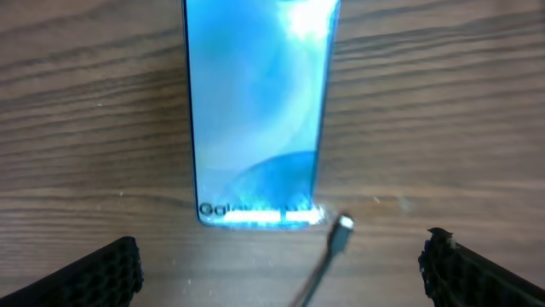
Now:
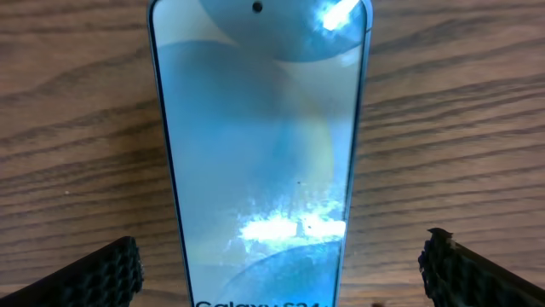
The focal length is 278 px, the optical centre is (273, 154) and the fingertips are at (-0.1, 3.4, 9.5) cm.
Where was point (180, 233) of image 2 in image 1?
[191, 139]
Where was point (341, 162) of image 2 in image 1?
[318, 83]
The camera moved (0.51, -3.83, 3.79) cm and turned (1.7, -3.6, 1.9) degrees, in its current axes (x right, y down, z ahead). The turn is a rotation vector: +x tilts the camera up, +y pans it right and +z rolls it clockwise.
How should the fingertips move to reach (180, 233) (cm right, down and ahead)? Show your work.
Same point in image 1: (191, 139)
Lens distortion: small
Corrected for the turn = (191, 139) rotated by (-1.7, 3.6, -1.9) degrees = (209, 150)
Parallax in y = 150 - 233 = -83 px
Pixels from centre = 150 - 154 = -4 px
Depth = (focal length * move down - pixels from centre * move ahead) / parallax = (278 * (-3.83) - (-4) * 3.79) / (-83) = (-1064.74 - (-15.16)) / (-83) = -1049.58 / (-83) = 12.6 cm
Right of the camera = (x - centre x) * depth / focal length = (180 - 273) * 12.6 / 278 = -4.2 cm
Down from the camera = (y - centre y) * depth / focal length = (233 - 154) * 12.6 / 278 = 3.6 cm
From the fingertips = (right, down, depth) - fingertips = (-4.2, 3.6, 12.6) - (-0.1, 3.4, 9.5) = (-4.1, 0.2, 3.1) cm
Between the fingers? no
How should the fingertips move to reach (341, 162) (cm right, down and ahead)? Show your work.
Same point in image 1: (318, 83)
Lens distortion: small
Corrected for the turn = (318, 83) rotated by (-1.7, 3.6, -1.9) degrees = (333, 89)
Parallax in y = 89 - 162 = -73 px
Pixels from centre = 89 - 154 = -65 px
Depth = (focal length * move down - pixels from centre * move ahead) / parallax = (278 * (-3.83) - (-65) * 3.79) / (-73) = (-1064.74 - (-246.35)) / (-73) = -818.39 / (-73) = 11.2 cm
Right of the camera = (x - centre x) * depth / focal length = (341 - 273) * 11.2 / 278 = 2.7 cm
Down from the camera = (y - centre y) * depth / focal length = (162 - 154) * 11.2 / 278 = 0.3 cm
From the fingertips = (right, down, depth) - fingertips = (2.7, 0.3, 11.2) - (-0.1, 3.4, 9.5) = (2.8, -3.1, 1.7) cm
Between the fingers? no
